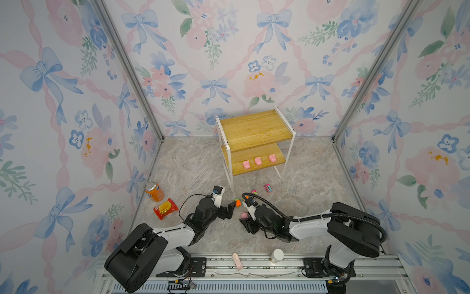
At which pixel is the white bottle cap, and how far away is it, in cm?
(277, 255), 71.6 cm
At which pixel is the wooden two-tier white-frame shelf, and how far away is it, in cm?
(249, 142), 74.9 cm
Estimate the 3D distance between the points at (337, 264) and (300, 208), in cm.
31.6
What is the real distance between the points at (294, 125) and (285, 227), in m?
0.73
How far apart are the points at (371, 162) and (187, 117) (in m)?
1.06
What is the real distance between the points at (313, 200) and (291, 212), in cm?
14.0
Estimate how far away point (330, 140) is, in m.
1.24
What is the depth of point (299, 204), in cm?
93.4
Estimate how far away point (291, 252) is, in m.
0.80
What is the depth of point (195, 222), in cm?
69.8
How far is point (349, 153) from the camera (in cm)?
110.9
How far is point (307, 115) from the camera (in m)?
1.12
